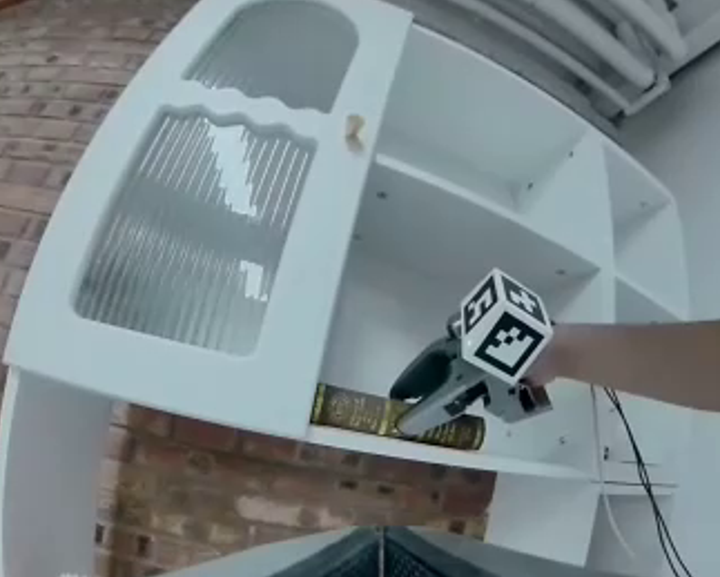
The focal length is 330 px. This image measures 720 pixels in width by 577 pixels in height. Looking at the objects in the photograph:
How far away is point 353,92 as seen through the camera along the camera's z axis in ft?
1.319

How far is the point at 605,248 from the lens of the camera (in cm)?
48.2

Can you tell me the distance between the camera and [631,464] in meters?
0.407

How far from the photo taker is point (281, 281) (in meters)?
0.308

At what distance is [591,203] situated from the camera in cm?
53.7

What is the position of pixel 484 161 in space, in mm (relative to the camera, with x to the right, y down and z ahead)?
(278, -297, 742)

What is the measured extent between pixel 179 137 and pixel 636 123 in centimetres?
169.5

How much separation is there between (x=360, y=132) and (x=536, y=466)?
44.9cm

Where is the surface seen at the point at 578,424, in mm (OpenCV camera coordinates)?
(321, 187, 408)

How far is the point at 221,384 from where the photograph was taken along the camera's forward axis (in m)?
0.270

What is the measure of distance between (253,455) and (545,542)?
51.3cm

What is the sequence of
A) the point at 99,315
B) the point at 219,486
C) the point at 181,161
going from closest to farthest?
the point at 99,315 < the point at 181,161 < the point at 219,486

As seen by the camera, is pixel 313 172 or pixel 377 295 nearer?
pixel 313 172

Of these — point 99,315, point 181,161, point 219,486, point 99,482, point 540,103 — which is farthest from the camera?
point 540,103

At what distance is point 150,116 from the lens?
33.1 centimetres

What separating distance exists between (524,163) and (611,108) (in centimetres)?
101.6

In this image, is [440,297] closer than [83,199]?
No

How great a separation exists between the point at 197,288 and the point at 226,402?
10.7cm

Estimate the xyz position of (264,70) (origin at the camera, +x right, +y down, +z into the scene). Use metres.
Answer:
(-0.116, -0.272, 0.390)

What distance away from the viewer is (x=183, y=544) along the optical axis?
17.82 inches

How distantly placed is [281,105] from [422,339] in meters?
0.429

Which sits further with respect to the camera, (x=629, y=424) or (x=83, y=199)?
(x=629, y=424)

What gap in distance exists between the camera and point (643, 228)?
683 mm
